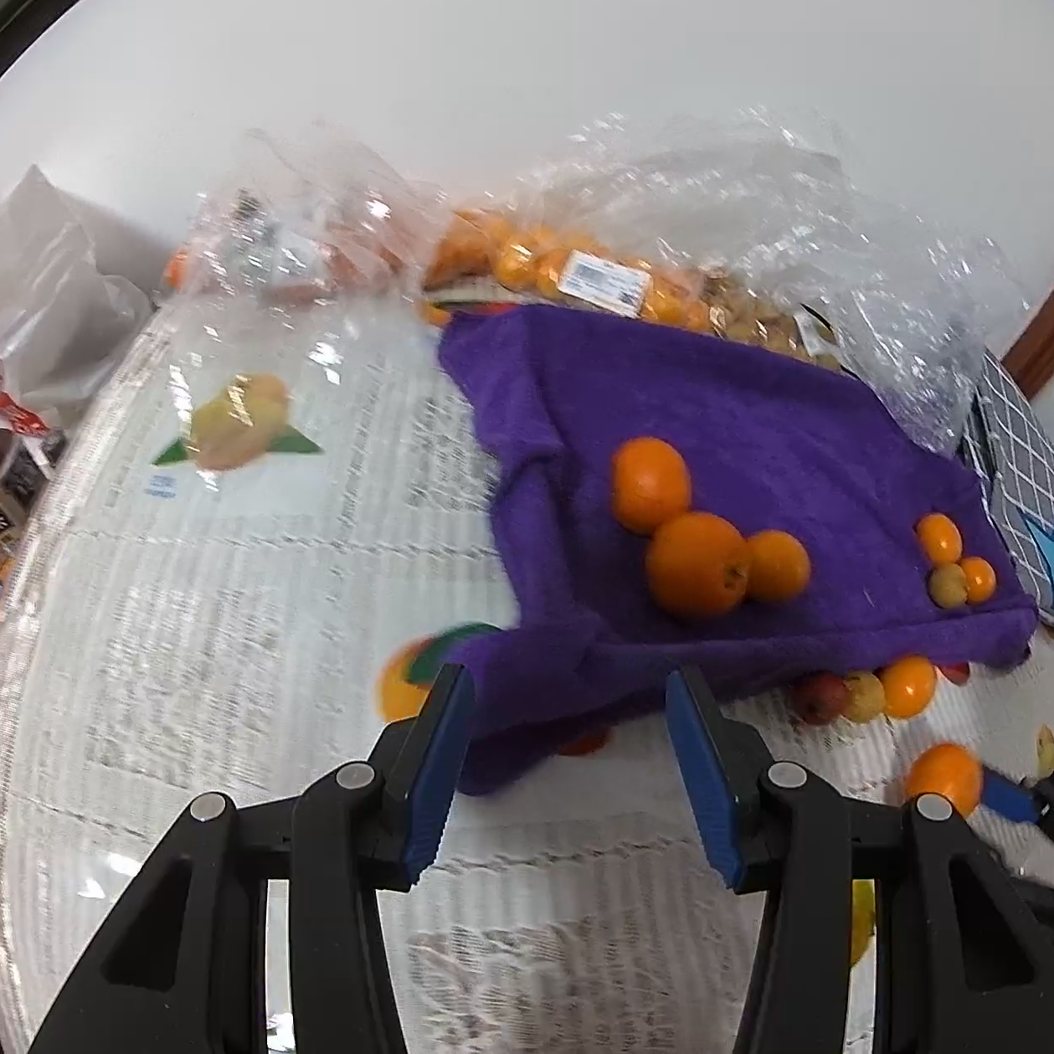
open gripper how much for the orange at pixel (696, 564)?
Options: 0.040 meters | 0.009 meters | 0.081 meters | 0.019 meters
-> 0.040 meters
The orange at pixel (696, 564) — depth?
Options: 0.182 meters | 0.126 meters
-> 0.182 meters
Quick check: how far is the orange at pixel (696, 564) from the purple towel at pixel (785, 444)?
Options: 0.171 meters | 0.292 meters
-> 0.171 meters
